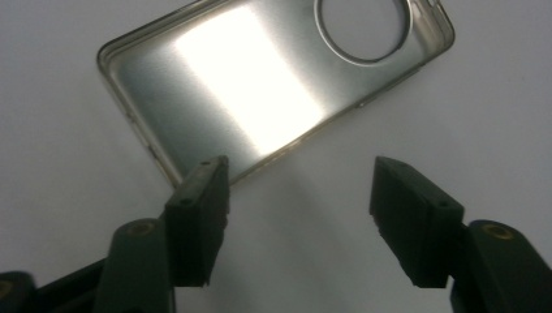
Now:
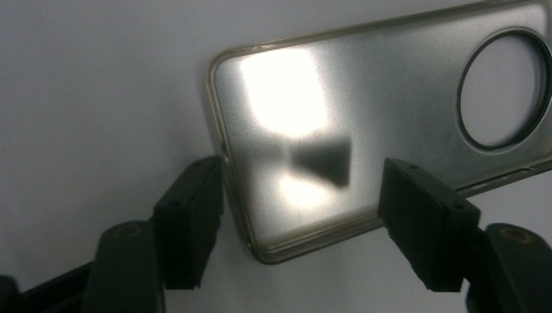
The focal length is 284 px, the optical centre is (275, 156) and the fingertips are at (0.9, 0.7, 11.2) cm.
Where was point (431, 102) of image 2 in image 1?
[299, 38]
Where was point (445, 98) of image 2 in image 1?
[311, 33]
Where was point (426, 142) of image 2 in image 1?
[313, 71]
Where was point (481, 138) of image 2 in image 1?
[364, 55]
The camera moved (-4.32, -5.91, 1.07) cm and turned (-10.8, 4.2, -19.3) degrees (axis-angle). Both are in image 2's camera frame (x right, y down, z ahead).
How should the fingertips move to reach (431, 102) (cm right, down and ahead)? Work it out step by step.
Match in image 1: (299, 38)
Lens distortion: small
Without the rotation = (299, 38) rotated by (10.8, -4.2, 19.3) degrees = (330, -15)
Parallax in y = -15 - 102 = -117 px
Pixels from centre = -15 - 156 = -171 px
Depth = (focal length · move down - pixels from centre · move ahead) / parallax = (284 · (-5.91) - (-171) · 1.07) / (-117) = (-1678.44 - (-182.97)) / (-117) = -1495.47 / (-117) = 12.8 cm
Right of the camera = (x - centre x) · depth / focal length = (431 - 275) · 12.8 / 284 = 7.0 cm
Down from the camera = (y - centre y) · depth / focal length = (102 - 156) · 12.8 / 284 = -2.4 cm
From the fingertips = (right, down, depth) - fingertips = (7.0, -2.4, 12.8) - (0.9, 0.7, 11.2) = (6.1, -3.1, 1.6) cm
Would the fingertips close on that exact spot? no
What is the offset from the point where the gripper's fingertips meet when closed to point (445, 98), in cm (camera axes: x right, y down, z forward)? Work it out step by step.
Match in image 1: (311, 33)
Lens distortion: small
Without the rotation = (311, 33) rotated by (10.8, -4.2, 19.3) degrees = (344, -16)
Parallax in y = -16 - 98 = -114 px
Pixels from centre = -16 - 156 = -172 px
Depth = (focal length · move down - pixels from centre · move ahead) / parallax = (284 · (-5.91) - (-172) · 1.07) / (-114) = (-1678.44 - (-184.04)) / (-114) = -1494.4 / (-114) = 13.1 cm
Right of the camera = (x - centre x) · depth / focal length = (445 - 275) · 13.1 / 284 = 7.8 cm
Down from the camera = (y - centre y) · depth / focal length = (98 - 156) · 13.1 / 284 = -2.7 cm
From the fingertips = (right, down, depth) - fingertips = (7.8, -2.7, 13.1) - (0.9, 0.7, 11.2) = (6.9, -3.4, 1.9) cm
Would the fingertips close on that exact spot? no
